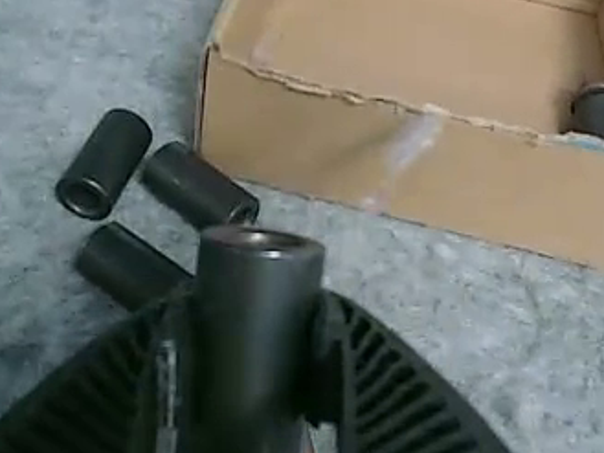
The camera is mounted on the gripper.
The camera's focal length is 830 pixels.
How far is the brown cardboard box near (421, 160) from where the picture was taken? Give it in cm. roughly 24.7 cm
Would the black cylindrical sleeve near (243, 398) be more than 30 cm from the camera in this shot? True or false? false
is the surface at (90, 261) further away than 10 cm from cam
True or false? true
the depth at the surface at (566, 371)? Give it in cm. roughly 24.3 cm
I want to know how far the surface at (425, 211) is from the camera. Give it in cm. roughly 26.5 cm
Please report the distance between the lens and the surface at (316, 230). Give it in cm. roughly 26.2 cm
Report the depth value at the surface at (465, 147). Give it in cm. roughly 24.0 cm
What depth would a depth sensor at the camera report for the surface at (423, 83)? Give it in cm. roughly 31.9 cm
